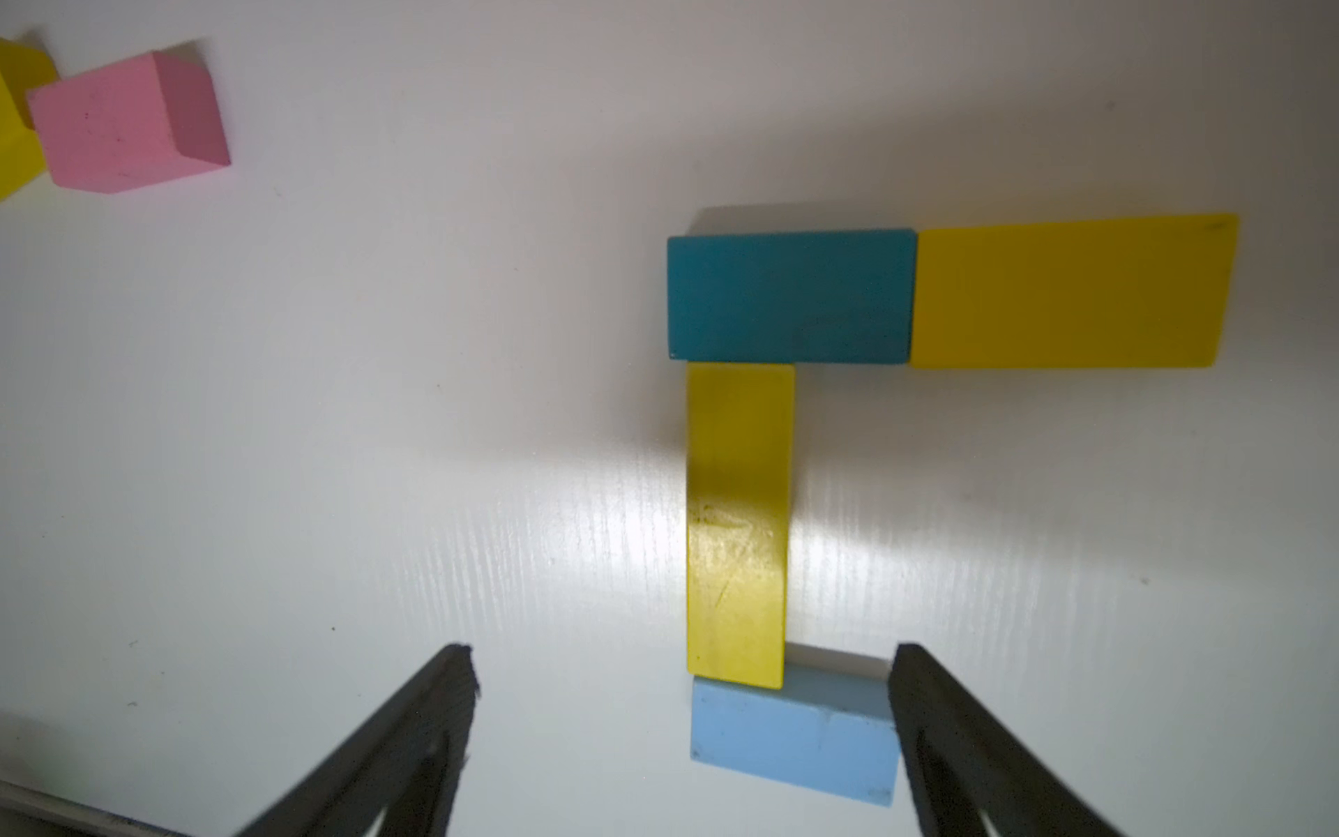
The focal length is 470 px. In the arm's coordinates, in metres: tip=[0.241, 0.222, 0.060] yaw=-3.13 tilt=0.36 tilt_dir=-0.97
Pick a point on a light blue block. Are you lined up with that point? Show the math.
Light blue block: pixel (794, 733)
Where the gripper would land: (706, 575)
Gap right in the picture ≈ 0.026 m
Gap up in the picture ≈ -0.044 m
Picture right, in the arm's axes = (cos(yaw), sin(yaw)) = (cos(-3.13), sin(-3.13)) = (-1.000, -0.012)
Picture up, in the arm's axes = (-sin(yaw), cos(yaw)) = (0.012, -1.000)
Move = gap right × picture right + gap up × picture up = 0.026 × (-1.000, -0.012) + (-0.044) × (0.012, -1.000) = (-0.027, 0.044) m
Target = tip + move = (0.241, 0.222) + (-0.027, 0.044) = (0.214, 0.266) m
Distance to move = √((-0.027)² + 0.044²) = 0.052 m
Lined up (within 0.02 m)? 0.052 ≥ 0.02, so no
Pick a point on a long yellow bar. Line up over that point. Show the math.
Long yellow bar: pixel (736, 523)
Where the gripper would land: (706, 575)
Gap right in the picture ≈ 0.008 m
Gap up in the picture ≈ 0.016 m
Picture right, in the arm's axes = (cos(yaw), sin(yaw)) = (cos(-3.13), sin(-3.13)) = (-1.000, -0.012)
Picture up, in the arm's axes = (-sin(yaw), cos(yaw)) = (0.012, -1.000)
Move = gap right × picture right + gap up × picture up = 0.008 × (-1.000, -0.012) + 0.016 × (0.012, -1.000) = (-0.008, -0.016) m
Target = tip + move = (0.241, 0.222) + (-0.008, -0.016) = (0.233, 0.206) m
Distance to move = √((-0.008)² + (-0.016)²) = 0.018 m
Lined up already (within 0.02 m)? 0.018 < 0.02, so yes
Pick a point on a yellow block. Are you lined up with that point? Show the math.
Yellow block: pixel (1072, 291)
Where the gripper would land: (706, 575)
Gap right in the picture ≈ 0.082 m
Gap up in the picture ≈ 0.074 m
Picture right, in the arm's axes = (cos(yaw), sin(yaw)) = (cos(-3.13), sin(-3.13)) = (-1.000, -0.012)
Picture up, in the arm's axes = (-sin(yaw), cos(yaw)) = (0.012, -1.000)
Move = gap right × picture right + gap up × picture up = 0.082 × (-1.000, -0.012) + 0.074 × (0.012, -1.000) = (-0.081, -0.075) m
Target = tip + move = (0.241, 0.222) + (-0.081, -0.075) = (0.160, 0.147) m
Distance to move = √((-0.081)² + (-0.075)²) = 0.110 m
Lined up (within 0.02 m)? 0.110 ≥ 0.02, so no
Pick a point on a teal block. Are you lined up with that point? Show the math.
Teal block: pixel (790, 298)
Where the gripper would land: (706, 575)
Gap right in the picture ≈ 0.020 m
Gap up in the picture ≈ 0.073 m
Picture right, in the arm's axes = (cos(yaw), sin(yaw)) = (cos(-3.13), sin(-3.13)) = (-1.000, -0.012)
Picture up, in the arm's axes = (-sin(yaw), cos(yaw)) = (0.012, -1.000)
Move = gap right × picture right + gap up × picture up = 0.020 × (-1.000, -0.012) + 0.073 × (0.012, -1.000) = (-0.019, -0.073) m
Target = tip + move = (0.241, 0.222) + (-0.019, -0.073) = (0.222, 0.149) m
Distance to move = √((-0.019)² + (-0.073)²) = 0.075 m
Lined up (within 0.02 m)? 0.075 ≥ 0.02, so no
